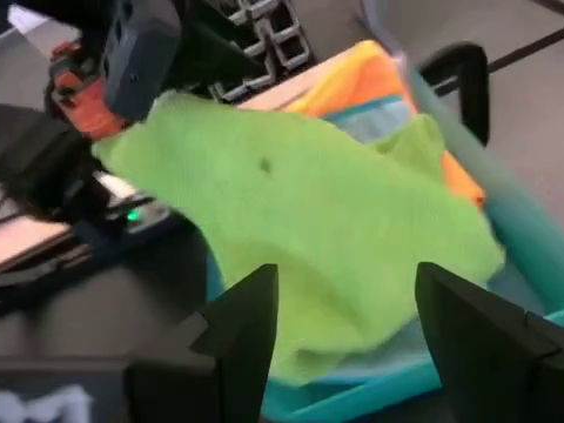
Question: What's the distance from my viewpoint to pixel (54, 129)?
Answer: It's 35.6cm away.

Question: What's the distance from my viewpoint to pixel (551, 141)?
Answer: It's 125.1cm away.

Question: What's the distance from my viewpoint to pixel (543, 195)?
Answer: It's 114.4cm away.

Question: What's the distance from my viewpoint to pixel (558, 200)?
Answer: It's 111.3cm away.

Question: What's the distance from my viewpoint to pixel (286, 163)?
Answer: It's 23.0cm away.

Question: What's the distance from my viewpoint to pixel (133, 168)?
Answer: It's 22.9cm away.

